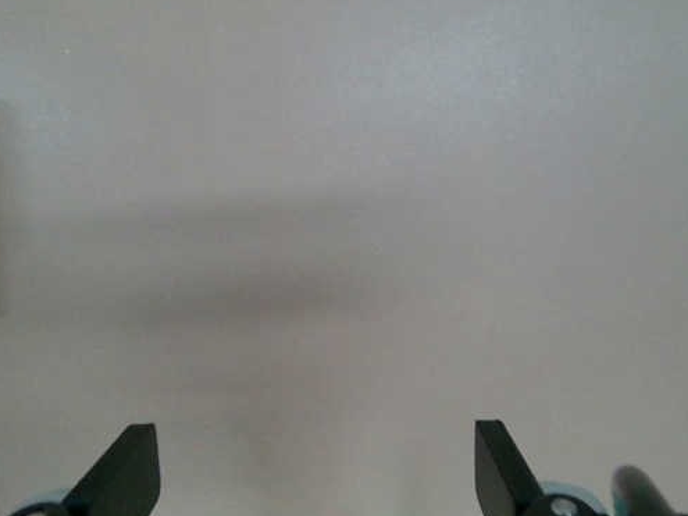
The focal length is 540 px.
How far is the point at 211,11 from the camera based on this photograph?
1.829 ft

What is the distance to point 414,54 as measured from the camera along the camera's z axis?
0.559 meters

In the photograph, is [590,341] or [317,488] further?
[317,488]

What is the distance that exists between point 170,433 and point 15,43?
482mm

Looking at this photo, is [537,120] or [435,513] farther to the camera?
[435,513]

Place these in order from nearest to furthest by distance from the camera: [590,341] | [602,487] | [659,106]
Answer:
[659,106] < [590,341] < [602,487]

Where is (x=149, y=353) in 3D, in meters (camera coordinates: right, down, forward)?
(-0.234, 0.115, 0.654)

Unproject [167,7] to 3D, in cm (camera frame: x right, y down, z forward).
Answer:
(-18.7, -26.5, 55.8)

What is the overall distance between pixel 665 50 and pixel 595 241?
0.696ft

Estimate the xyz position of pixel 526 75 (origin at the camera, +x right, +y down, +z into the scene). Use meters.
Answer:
(0.193, -0.194, 0.558)

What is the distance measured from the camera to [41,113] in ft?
1.937

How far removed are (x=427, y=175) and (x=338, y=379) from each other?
0.261 m

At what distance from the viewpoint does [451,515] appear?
27.08 inches

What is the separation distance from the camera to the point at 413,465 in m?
0.673

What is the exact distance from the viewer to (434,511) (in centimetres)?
68.7

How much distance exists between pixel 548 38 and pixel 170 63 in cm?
40.3

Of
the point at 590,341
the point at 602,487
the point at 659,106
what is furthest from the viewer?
the point at 602,487

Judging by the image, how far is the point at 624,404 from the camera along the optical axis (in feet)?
2.100

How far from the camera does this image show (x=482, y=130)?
57.4 centimetres

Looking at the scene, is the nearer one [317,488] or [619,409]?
[619,409]

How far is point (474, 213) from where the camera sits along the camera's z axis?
0.596 meters

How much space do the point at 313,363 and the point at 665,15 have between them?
0.538m

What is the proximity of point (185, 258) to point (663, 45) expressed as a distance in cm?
56.9
